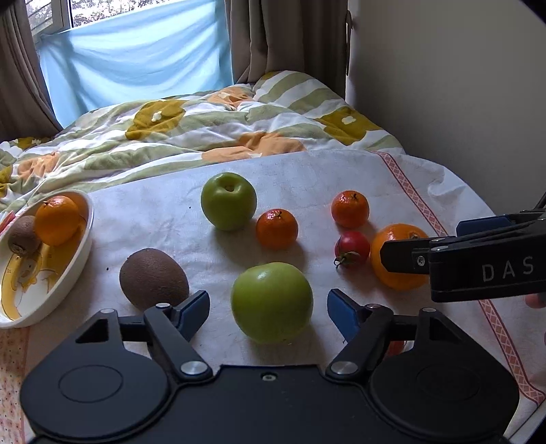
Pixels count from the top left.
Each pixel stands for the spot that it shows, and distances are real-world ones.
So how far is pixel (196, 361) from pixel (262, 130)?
The estimated distance from pixel (262, 130) to pixel (196, 361) is 78.1 centimetres.
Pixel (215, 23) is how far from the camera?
Relative to the camera, pixel (215, 23) sits at a depth of 100.2 centimetres.
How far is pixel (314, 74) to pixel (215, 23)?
The straight-line distance between pixel (314, 74) and pixel (215, 23) is 63.7 centimetres.
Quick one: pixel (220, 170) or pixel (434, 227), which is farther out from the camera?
Comparing pixel (434, 227) with pixel (220, 170), the object at greater depth is pixel (220, 170).
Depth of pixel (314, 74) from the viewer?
Relative to the camera, pixel (314, 74) sits at a depth of 116.8 centimetres.
